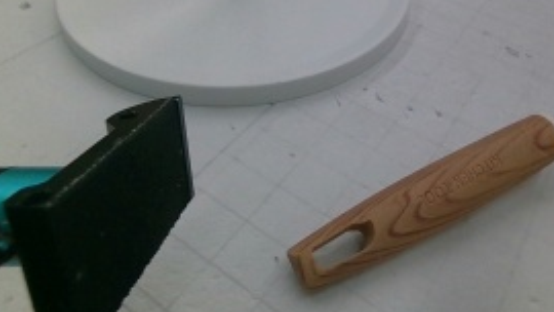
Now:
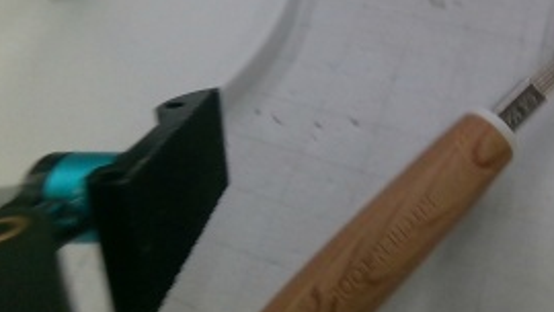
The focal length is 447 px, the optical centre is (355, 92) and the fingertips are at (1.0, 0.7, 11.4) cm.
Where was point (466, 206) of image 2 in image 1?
[524, 174]
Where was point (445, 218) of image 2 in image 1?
[508, 175]
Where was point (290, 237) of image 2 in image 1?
[380, 172]
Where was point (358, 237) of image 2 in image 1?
[442, 168]
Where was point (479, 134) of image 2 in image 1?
[541, 127]
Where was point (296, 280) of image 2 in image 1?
[391, 187]
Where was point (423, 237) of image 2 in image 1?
[492, 181]
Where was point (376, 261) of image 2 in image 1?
[454, 187]
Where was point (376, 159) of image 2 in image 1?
[452, 140]
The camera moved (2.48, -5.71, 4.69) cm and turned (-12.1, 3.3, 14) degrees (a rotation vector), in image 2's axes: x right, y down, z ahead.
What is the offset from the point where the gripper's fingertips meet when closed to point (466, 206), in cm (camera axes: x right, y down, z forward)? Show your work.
Match in image 1: (524, 174)
Lens distortion: small
With the camera's turn undone = (524, 174) rotated by (12.1, -3.3, -14) degrees = (497, 40)
Shift in y = 40 - 206 = -166 px
Pixels from centre = 40 - 92 = -52 px
Depth = (focal length * move down - pixels from centre * move ahead) / shift = (447 * (-5.71) - (-52) * 4.69) / (-166) = (-2552.37 - (-243.88)) / (-166) = -2308.49 / (-166) = 13.9 cm
Right of the camera = (x - centre x) * depth / focal length = (466 - 355) * 13.9 / 447 = 3.5 cm
Down from the camera = (y - centre y) * depth / focal length = (206 - 92) * 13.9 / 447 = 3.5 cm
Offset = (right, down, depth) - fingertips = (3.5, 3.5, 13.9) - (1.0, 0.7, 11.4) = (2.5, 2.8, 2.5) cm
Is that point where the fingertips would close? no
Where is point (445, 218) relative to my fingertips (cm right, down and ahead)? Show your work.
Match in image 1: (508, 175)
Lens distortion: small
With the camera's turn undone = (508, 175) rotated by (12.1, -3.3, -14) degrees = (483, 45)
Shift in y = 45 - 218 = -173 px
Pixels from centre = 45 - 92 = -47 px
Depth = (focal length * move down - pixels from centre * move ahead) / shift = (447 * (-5.71) - (-47) * 4.69) / (-173) = (-2552.37 - (-220.43)) / (-173) = -2331.94 / (-173) = 13.5 cm
Right of the camera = (x - centre x) * depth / focal length = (445 - 355) * 13.5 / 447 = 2.7 cm
Down from the camera = (y - centre y) * depth / focal length = (218 - 92) * 13.5 / 447 = 3.8 cm
Offset = (right, down, depth) - fingertips = (2.7, 3.8, 13.5) - (1.0, 0.7, 11.4) = (1.7, 3.1, 2.1) cm
Is that point where the fingertips would close? no
